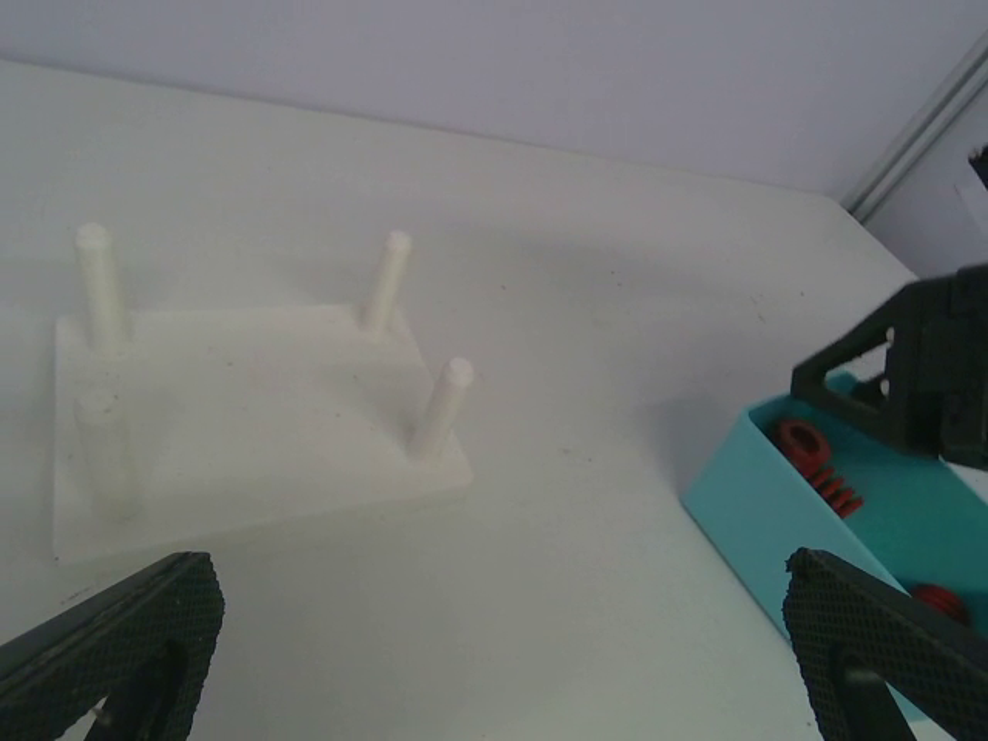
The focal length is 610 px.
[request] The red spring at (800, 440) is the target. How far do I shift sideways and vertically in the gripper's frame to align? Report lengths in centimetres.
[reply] 15.8 right / 9.1 down
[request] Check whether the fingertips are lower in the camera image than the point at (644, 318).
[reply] yes
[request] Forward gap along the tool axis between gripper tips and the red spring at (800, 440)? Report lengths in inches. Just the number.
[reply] 7.7
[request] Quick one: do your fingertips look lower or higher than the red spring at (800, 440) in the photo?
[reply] lower
